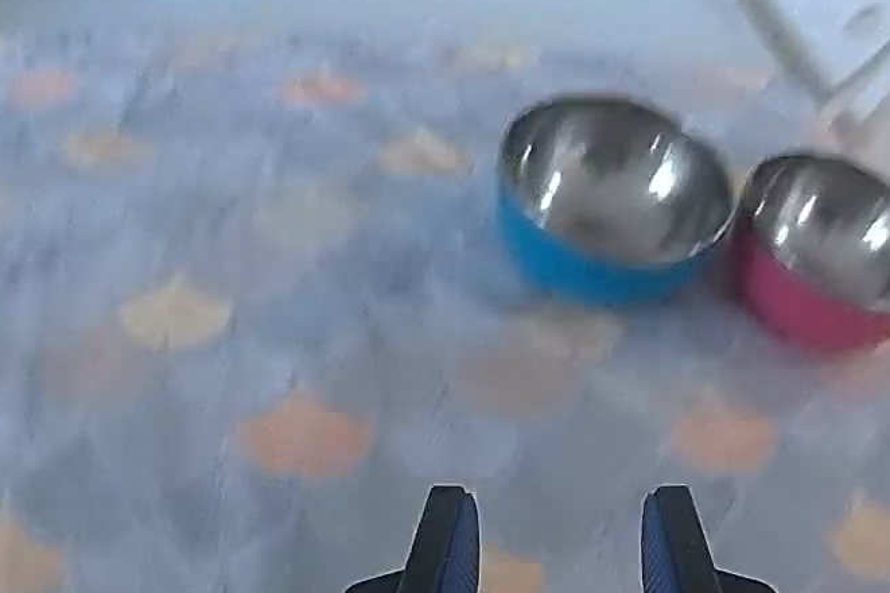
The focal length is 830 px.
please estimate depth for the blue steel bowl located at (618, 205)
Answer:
It's roughly 43.6 cm from the lens.
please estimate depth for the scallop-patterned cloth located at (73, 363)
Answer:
It's roughly 33.2 cm from the lens.
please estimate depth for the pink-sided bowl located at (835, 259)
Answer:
It's roughly 44.6 cm from the lens.
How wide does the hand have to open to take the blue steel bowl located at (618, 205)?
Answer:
The blue steel bowl located at (618, 205): about 11.8 cm.
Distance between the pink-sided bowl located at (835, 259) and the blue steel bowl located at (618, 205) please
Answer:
Roughly 12.7 cm.
